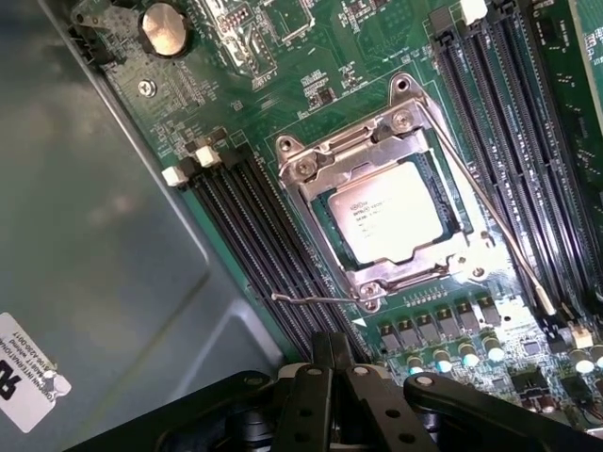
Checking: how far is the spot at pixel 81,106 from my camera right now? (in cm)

Close to 15.8 cm.

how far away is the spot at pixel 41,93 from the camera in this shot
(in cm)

Roughly 14.2 cm from the viewpoint.

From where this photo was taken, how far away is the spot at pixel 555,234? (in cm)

I'd estimate 16.1 cm.

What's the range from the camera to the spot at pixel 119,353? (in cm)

Roughly 13.1 cm.

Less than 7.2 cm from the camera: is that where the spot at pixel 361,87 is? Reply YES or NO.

NO

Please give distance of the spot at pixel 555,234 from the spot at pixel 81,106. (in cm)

~21.3 cm

